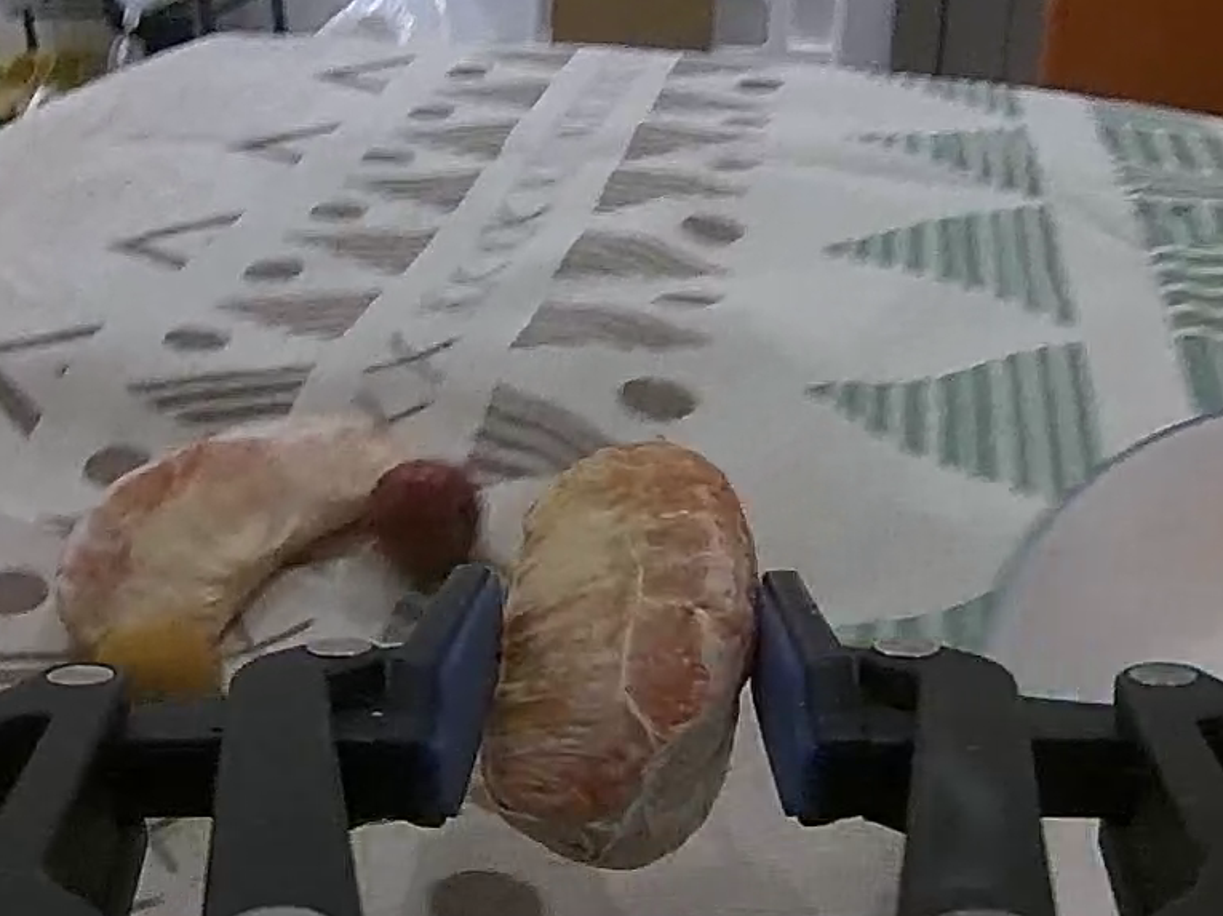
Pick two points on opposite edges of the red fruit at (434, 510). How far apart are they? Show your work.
Physical size: about 2.5 cm
Edges: (388, 559), (469, 473)
Size in the image = sqrt((469 - 388)^2 + (559 - 473)^2) = 118 px
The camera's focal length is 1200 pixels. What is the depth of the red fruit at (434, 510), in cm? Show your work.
Depth = focal length * physical size / size in the image = 1200 * 2.5 / 118 = 25.4 cm
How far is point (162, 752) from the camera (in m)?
0.08
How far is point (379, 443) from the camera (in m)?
0.26
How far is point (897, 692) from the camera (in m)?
0.10
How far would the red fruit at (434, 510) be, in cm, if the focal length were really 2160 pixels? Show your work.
Depth = focal length * physical size / size in the image = 2160 * 2.5 / 118 = 45.8 cm
